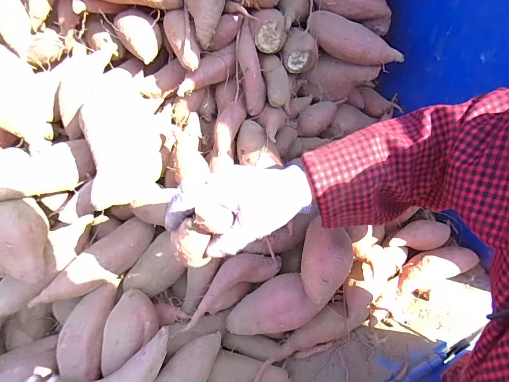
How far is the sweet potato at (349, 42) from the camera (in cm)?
53.1
